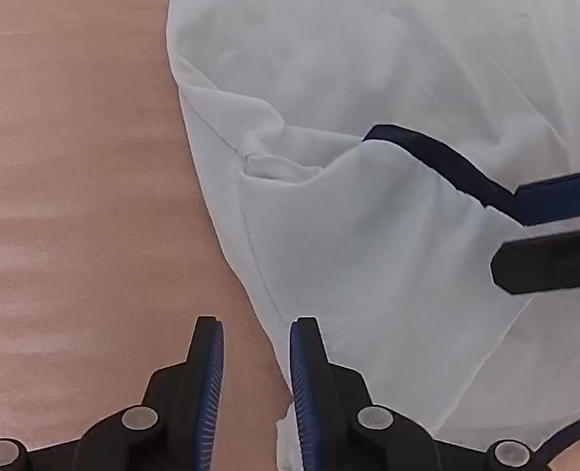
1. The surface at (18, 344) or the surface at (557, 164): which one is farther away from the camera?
surface at (557, 164)
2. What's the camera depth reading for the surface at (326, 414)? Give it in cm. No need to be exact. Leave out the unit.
8
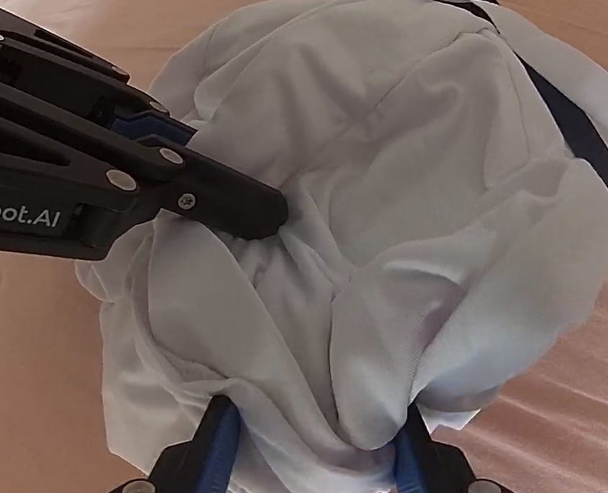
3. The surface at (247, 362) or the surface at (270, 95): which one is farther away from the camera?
surface at (270, 95)
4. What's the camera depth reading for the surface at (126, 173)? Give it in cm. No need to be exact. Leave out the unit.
10
